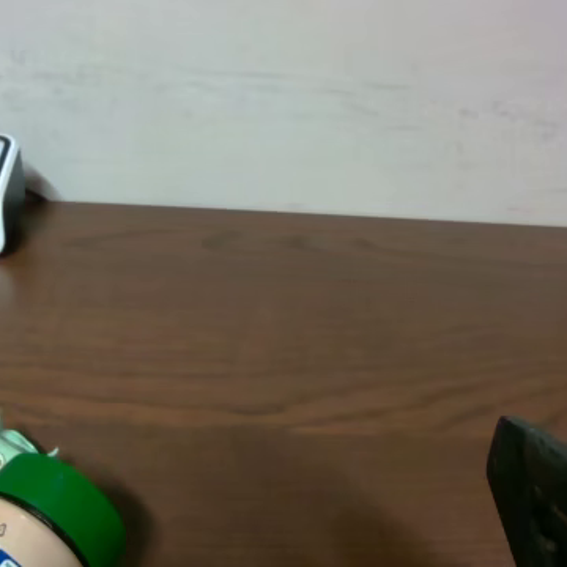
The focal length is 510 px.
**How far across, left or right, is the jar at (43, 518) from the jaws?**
left: 69 mm

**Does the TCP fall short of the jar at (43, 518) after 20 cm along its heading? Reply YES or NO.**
NO

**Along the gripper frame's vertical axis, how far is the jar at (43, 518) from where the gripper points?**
down: 93 mm

